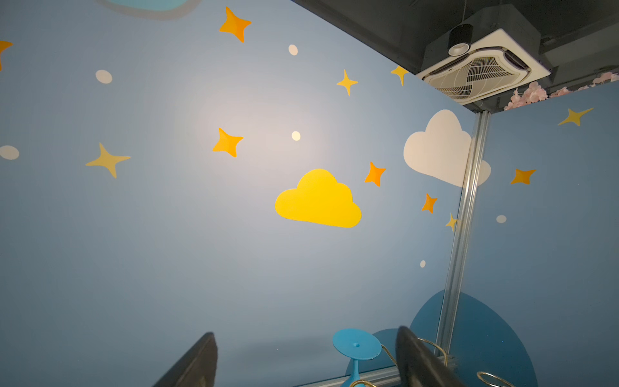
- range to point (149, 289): 0.406m
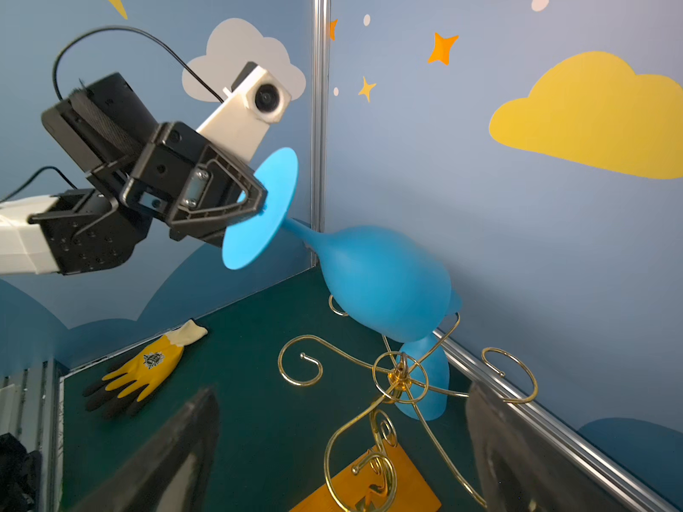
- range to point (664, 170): 0.362m
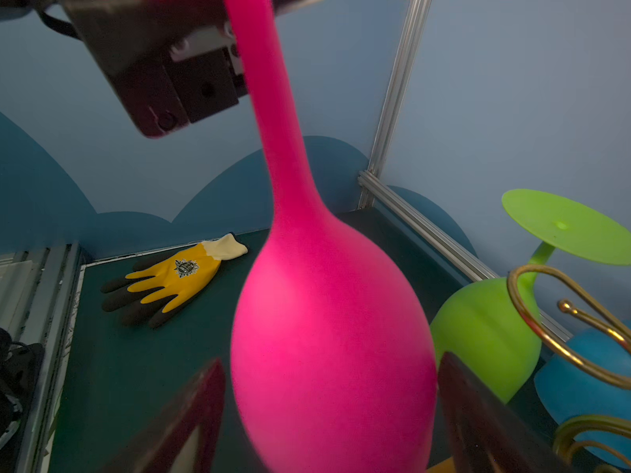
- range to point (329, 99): 0.648m
